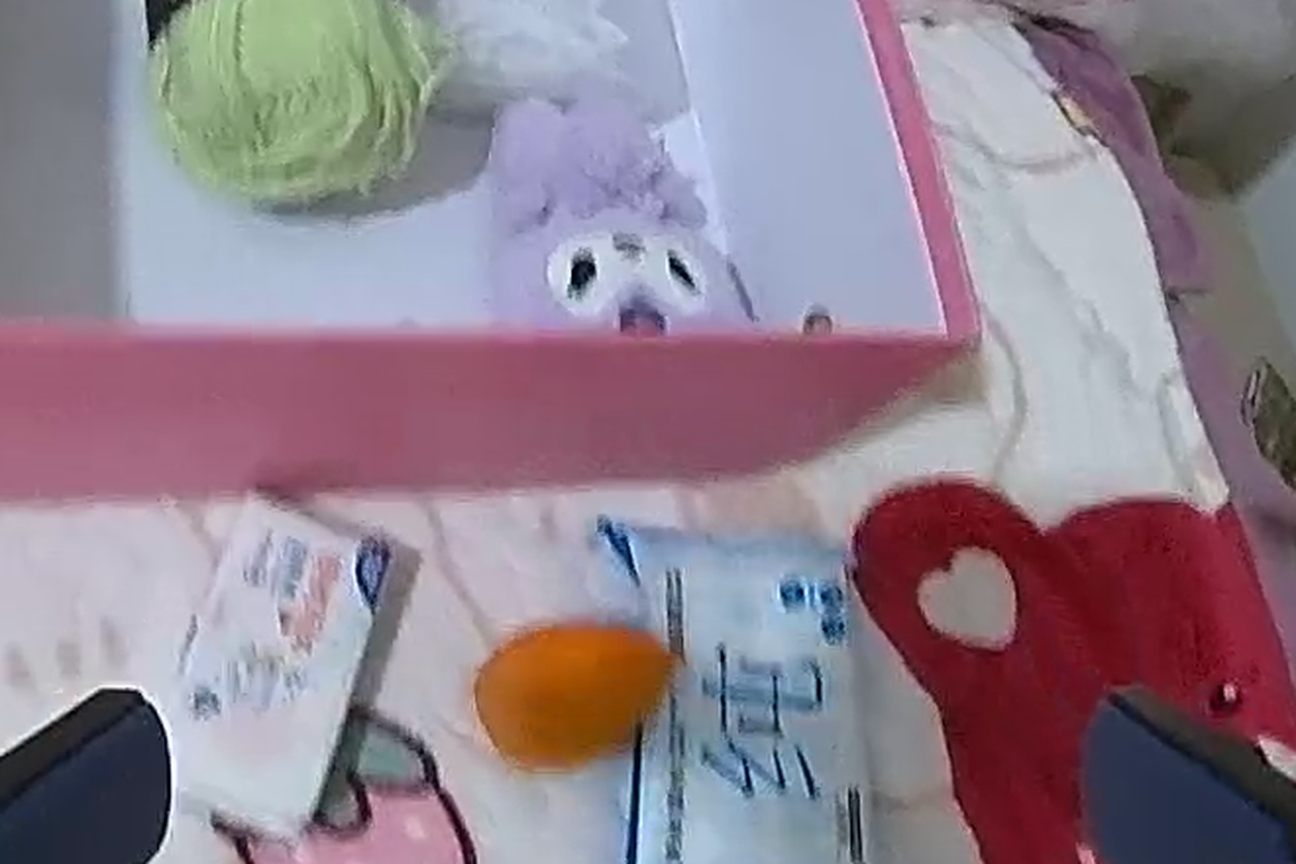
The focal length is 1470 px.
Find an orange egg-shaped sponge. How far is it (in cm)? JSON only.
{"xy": [570, 698], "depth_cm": 38.0}
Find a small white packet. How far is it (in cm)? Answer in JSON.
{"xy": [295, 662], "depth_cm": 36.7}
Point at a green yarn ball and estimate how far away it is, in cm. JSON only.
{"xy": [275, 30], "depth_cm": 37.9}
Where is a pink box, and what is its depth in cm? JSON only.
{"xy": [383, 413], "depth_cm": 35.0}
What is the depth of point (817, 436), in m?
0.433
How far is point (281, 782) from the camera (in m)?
0.354
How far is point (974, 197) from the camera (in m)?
0.548
